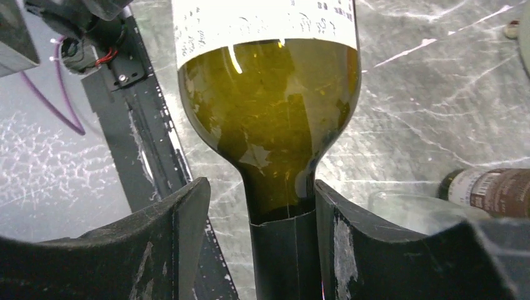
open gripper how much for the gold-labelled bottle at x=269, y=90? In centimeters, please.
6.4 cm
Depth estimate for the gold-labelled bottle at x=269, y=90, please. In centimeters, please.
9.9 cm
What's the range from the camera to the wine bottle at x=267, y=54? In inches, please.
3.8 in
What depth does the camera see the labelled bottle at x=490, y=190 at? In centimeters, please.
28.4 cm
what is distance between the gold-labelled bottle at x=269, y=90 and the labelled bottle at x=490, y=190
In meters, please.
0.305 m
